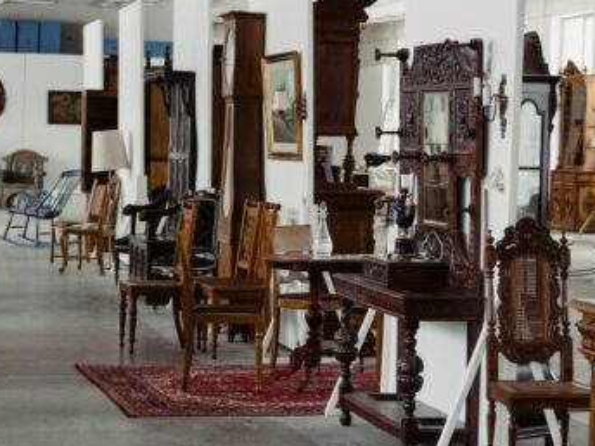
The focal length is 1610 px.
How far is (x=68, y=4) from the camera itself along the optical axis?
1164 inches

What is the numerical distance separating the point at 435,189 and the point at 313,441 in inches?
55.4

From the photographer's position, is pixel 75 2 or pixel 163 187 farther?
pixel 75 2

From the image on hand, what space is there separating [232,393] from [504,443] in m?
2.35

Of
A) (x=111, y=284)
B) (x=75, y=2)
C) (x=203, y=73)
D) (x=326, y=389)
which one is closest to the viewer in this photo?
(x=326, y=389)

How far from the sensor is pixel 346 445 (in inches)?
318

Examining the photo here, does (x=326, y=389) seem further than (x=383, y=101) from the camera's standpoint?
No

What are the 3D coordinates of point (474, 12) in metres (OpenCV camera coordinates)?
(0.85, -1.01, 7.84)

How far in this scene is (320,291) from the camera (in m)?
9.65

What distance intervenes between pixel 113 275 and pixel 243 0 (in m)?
11.4

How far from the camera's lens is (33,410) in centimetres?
879

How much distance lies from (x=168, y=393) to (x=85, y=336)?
2.70 m

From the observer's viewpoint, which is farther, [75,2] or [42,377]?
[75,2]

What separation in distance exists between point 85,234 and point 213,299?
291 inches

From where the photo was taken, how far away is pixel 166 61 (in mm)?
14784

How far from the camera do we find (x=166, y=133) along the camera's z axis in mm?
16027

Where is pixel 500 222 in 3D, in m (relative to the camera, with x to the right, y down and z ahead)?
(0.93, 0.00, 7.49)

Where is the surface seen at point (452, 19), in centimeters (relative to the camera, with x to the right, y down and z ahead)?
(77, -102, 814)

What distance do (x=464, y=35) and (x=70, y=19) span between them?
2310 centimetres

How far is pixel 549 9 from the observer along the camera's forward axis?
80.0ft

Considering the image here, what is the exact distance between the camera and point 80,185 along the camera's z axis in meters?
20.3

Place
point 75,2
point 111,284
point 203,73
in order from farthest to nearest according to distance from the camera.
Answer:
point 75,2, point 111,284, point 203,73

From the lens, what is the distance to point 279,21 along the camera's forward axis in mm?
11523
